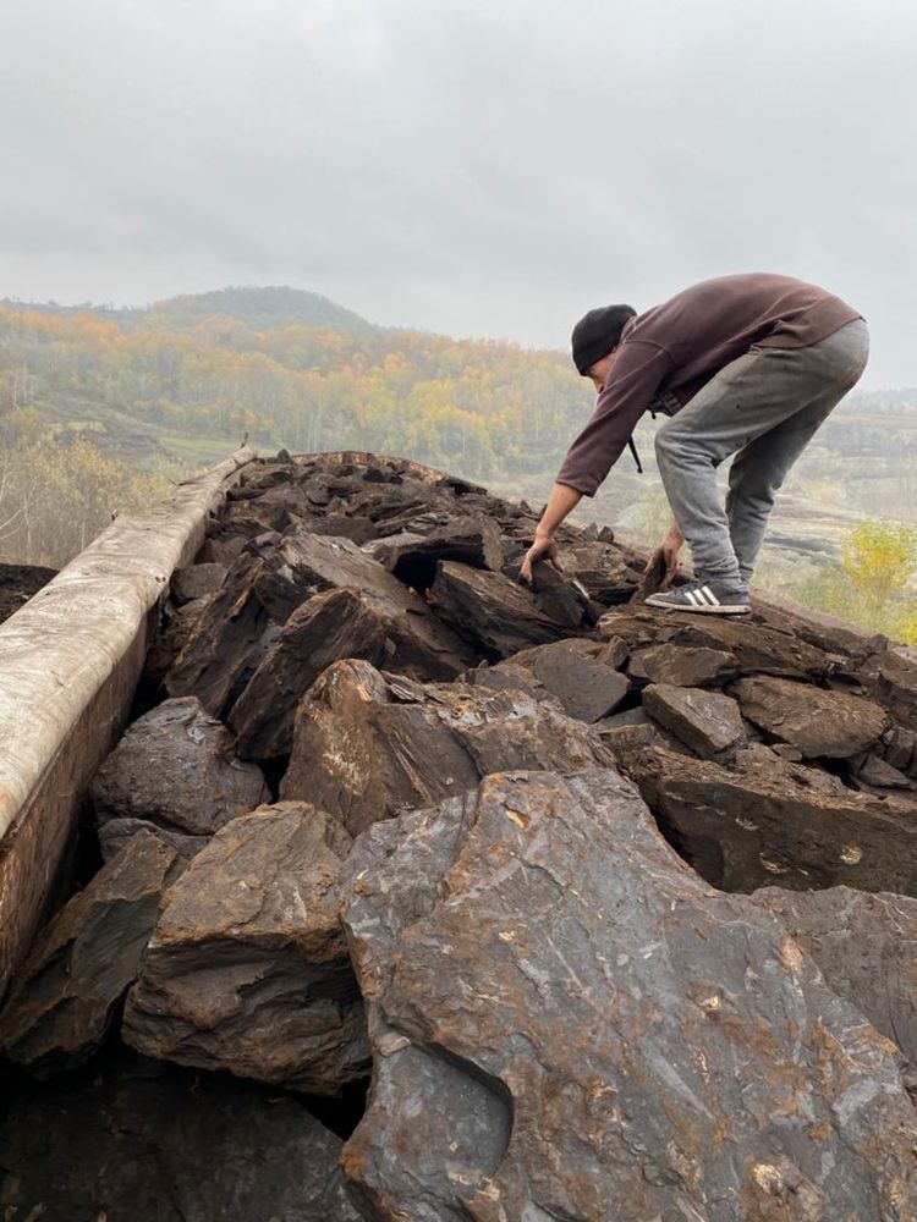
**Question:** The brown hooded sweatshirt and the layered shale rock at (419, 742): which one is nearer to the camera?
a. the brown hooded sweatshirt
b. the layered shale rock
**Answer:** b

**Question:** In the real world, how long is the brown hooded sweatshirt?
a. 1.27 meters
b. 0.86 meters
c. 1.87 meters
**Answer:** b

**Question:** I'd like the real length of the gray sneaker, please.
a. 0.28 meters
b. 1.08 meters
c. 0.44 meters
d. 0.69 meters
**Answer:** a

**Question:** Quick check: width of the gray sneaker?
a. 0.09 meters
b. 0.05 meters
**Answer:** a

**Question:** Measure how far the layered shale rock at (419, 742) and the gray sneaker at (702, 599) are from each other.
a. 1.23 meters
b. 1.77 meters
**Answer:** a

